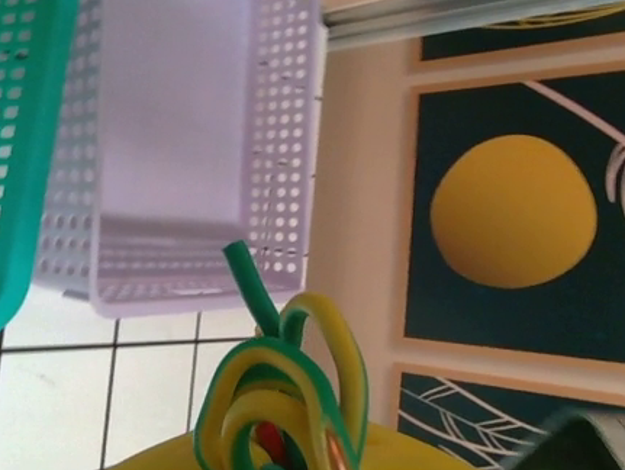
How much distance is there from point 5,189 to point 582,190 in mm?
570

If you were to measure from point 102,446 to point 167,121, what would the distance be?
277mm

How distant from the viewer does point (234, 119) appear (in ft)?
1.902

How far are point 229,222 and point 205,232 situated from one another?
0.126ft

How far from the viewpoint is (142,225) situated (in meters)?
0.478

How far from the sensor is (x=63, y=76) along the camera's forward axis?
292mm

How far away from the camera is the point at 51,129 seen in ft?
0.942

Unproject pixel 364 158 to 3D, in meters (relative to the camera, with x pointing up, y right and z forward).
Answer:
(0.100, 0.068, 0.761)

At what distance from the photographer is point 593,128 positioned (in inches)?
24.97

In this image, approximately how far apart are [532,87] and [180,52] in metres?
0.406

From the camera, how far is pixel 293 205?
56.5 centimetres

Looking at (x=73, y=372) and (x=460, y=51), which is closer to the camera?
(x=73, y=372)

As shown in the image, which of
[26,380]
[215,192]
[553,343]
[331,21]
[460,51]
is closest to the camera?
[26,380]

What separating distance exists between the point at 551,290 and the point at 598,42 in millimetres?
277

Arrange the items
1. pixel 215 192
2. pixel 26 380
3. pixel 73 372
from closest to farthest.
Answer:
pixel 26 380
pixel 73 372
pixel 215 192

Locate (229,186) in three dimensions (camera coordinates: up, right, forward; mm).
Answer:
(49, -84, 576)

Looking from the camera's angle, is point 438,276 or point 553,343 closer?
point 553,343

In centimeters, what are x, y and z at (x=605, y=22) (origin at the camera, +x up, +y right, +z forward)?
(23.3, 32.1, 63.9)

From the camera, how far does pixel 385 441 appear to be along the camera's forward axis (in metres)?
0.081

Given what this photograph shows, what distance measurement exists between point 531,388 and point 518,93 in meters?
0.335

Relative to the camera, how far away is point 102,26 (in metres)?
0.342

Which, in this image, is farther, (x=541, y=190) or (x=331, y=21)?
(x=331, y=21)

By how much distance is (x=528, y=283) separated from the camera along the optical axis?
2.132 feet
